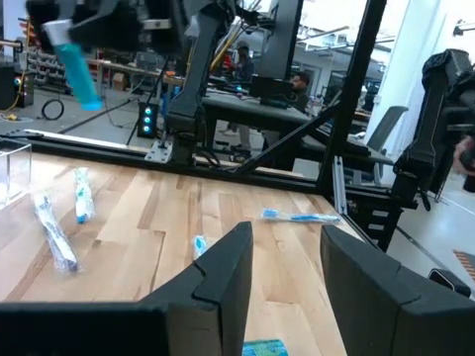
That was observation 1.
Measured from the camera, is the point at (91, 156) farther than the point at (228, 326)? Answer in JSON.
{"answer": true}

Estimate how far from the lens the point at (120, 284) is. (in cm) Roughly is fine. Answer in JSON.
{"answer_cm": 32}

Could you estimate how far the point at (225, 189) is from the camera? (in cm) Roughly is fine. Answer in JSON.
{"answer_cm": 56}

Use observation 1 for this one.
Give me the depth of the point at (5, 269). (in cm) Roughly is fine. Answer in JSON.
{"answer_cm": 31}

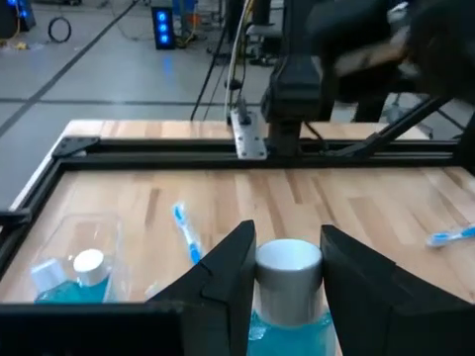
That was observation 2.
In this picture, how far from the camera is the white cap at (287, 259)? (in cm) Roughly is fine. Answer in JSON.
{"answer_cm": 9}

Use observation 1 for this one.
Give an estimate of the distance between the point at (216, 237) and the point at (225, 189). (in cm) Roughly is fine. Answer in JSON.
{"answer_cm": 15}

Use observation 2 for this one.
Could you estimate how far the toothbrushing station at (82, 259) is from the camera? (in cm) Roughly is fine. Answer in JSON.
{"answer_cm": 27}

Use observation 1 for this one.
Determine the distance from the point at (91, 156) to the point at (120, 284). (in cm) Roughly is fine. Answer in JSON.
{"answer_cm": 34}

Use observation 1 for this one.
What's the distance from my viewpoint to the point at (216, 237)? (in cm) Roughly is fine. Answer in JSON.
{"answer_cm": 42}

